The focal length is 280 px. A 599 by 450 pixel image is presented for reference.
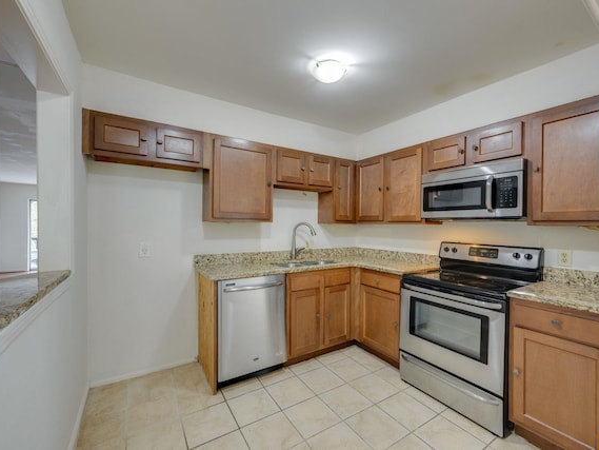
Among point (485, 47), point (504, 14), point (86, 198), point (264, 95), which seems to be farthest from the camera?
point (264, 95)

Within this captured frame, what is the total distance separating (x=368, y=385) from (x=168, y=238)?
2.09m

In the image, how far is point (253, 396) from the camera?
2129 millimetres

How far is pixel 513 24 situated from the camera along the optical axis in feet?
5.28

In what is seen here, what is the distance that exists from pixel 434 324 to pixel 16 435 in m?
2.29

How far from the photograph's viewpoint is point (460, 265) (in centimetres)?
243

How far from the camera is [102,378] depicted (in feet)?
7.46

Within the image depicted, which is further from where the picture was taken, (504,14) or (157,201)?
(157,201)

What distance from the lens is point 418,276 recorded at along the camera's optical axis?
2.27 m

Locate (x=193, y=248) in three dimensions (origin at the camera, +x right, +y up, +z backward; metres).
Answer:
(-0.98, -0.21, -2.62)

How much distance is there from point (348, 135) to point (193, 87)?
1.91 metres

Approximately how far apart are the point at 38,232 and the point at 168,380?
1.49 meters

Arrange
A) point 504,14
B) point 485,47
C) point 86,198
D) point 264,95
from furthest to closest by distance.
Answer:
point 264,95, point 86,198, point 485,47, point 504,14

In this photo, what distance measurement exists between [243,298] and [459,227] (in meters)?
2.00

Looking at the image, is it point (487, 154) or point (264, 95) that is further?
point (264, 95)

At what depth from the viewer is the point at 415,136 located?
2.93 metres

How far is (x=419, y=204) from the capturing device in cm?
256

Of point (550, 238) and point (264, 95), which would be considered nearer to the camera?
point (550, 238)

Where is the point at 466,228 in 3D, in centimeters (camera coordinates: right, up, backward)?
(149, -3, -247)

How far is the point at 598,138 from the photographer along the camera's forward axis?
159cm

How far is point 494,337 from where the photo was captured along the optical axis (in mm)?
1754

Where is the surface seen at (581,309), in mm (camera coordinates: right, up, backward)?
(1464, -437, -1429)

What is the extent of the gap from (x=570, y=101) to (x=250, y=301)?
2.72 metres
